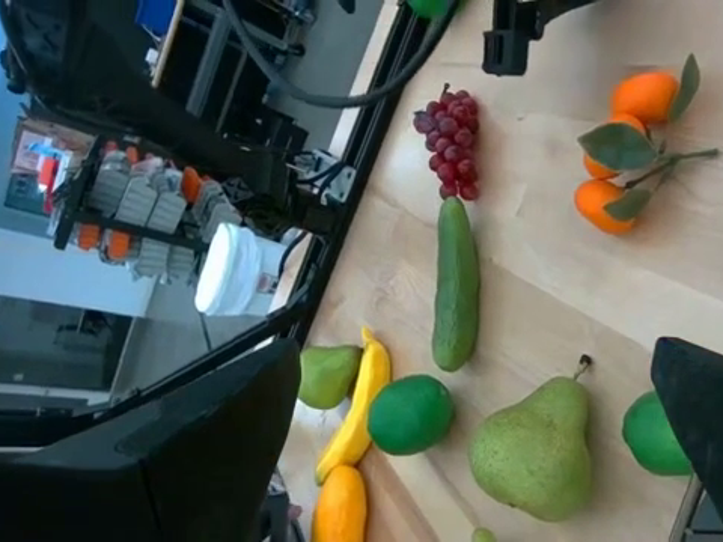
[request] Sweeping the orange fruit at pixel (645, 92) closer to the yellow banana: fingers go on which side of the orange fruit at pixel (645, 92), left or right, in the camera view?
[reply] right
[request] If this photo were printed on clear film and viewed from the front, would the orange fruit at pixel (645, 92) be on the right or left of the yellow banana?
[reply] right
